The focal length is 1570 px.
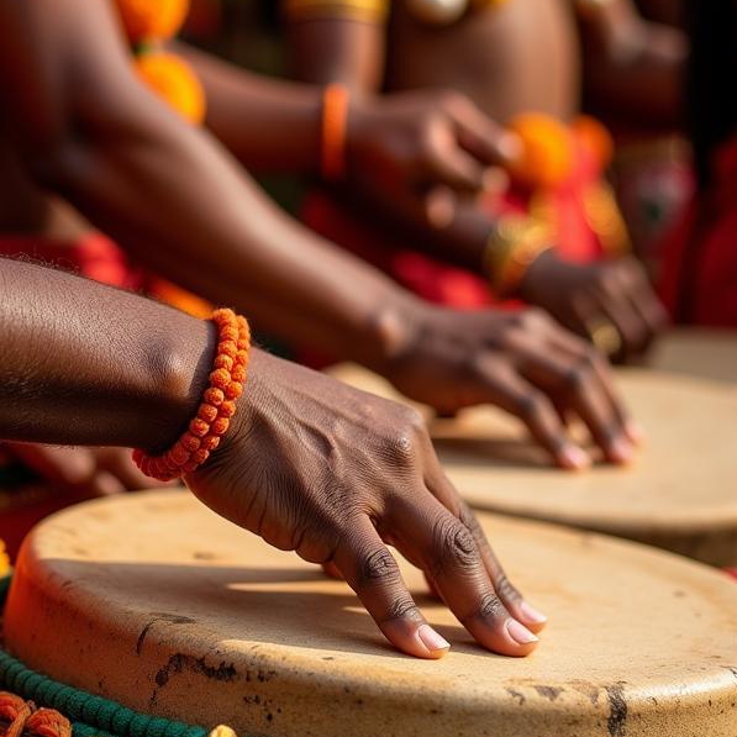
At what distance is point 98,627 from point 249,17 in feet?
17.5

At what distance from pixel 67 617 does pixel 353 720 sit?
25cm

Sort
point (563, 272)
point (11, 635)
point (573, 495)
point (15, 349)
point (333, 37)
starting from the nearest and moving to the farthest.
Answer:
1. point (15, 349)
2. point (11, 635)
3. point (573, 495)
4. point (563, 272)
5. point (333, 37)

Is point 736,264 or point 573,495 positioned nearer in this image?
point 573,495

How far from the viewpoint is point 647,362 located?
2377mm

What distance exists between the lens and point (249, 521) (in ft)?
3.87

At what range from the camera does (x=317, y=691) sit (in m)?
1.07

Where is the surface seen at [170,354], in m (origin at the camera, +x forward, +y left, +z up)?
(1.11, 0.14, 0.01)

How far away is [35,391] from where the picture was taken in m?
1.06

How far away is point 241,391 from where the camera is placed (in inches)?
45.1

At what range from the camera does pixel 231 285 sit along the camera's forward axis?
69.5 inches

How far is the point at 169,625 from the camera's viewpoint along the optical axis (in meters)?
1.12

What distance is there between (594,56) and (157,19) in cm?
154

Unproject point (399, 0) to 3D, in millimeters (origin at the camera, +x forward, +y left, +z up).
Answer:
(2928, -57, 684)

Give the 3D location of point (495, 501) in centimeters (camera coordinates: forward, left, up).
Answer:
(157, -13, -13)

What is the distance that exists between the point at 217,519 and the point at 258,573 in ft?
0.50

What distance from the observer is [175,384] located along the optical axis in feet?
3.65

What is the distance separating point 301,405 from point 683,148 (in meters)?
3.16

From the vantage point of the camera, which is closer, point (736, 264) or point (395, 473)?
point (395, 473)

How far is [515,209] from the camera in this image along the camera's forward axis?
9.79ft

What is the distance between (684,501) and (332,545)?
54cm

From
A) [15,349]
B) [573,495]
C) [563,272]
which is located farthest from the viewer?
[563,272]

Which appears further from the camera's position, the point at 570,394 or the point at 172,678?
the point at 570,394
